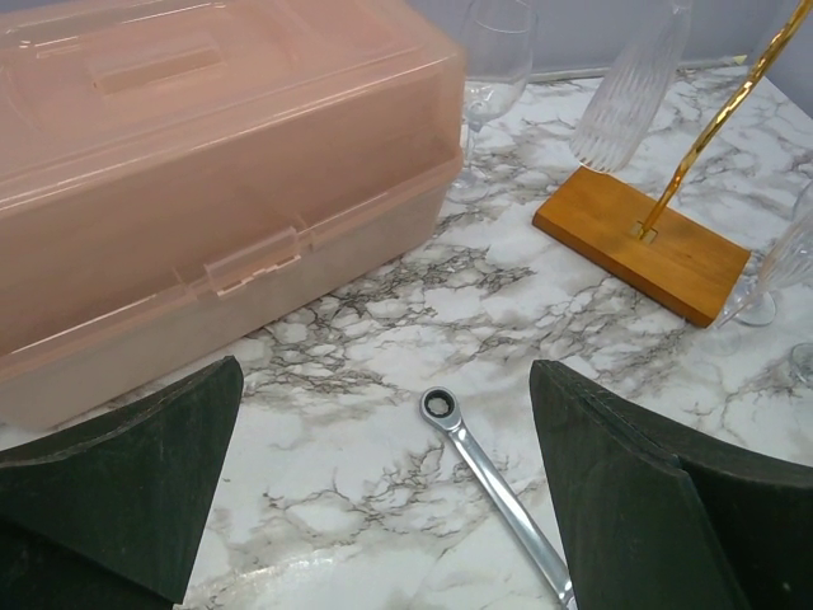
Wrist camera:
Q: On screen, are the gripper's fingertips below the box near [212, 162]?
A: Yes.
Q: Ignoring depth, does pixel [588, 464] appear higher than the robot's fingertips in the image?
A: No.
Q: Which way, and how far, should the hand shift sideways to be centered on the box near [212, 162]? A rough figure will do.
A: 0.11 meters to the left.
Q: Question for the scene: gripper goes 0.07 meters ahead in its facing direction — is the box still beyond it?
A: Yes.
